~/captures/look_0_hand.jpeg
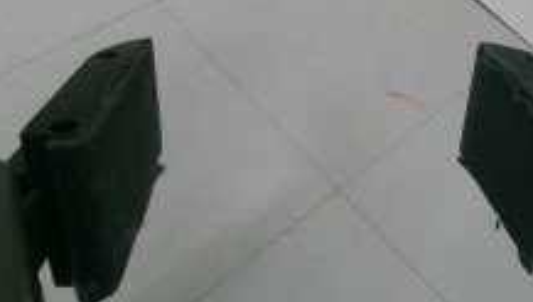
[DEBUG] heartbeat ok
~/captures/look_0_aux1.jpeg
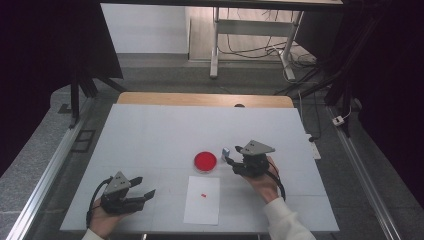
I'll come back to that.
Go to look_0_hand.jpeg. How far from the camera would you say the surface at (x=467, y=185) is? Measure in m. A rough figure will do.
It's about 0.16 m away.
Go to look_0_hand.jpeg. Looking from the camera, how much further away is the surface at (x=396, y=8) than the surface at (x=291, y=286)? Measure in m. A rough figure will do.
About 0.05 m further away.
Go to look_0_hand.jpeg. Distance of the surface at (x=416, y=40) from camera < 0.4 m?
Yes.
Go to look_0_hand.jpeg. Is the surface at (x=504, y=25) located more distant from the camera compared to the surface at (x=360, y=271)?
Yes.
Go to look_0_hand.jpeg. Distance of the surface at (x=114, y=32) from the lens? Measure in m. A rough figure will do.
Around 0.18 m.
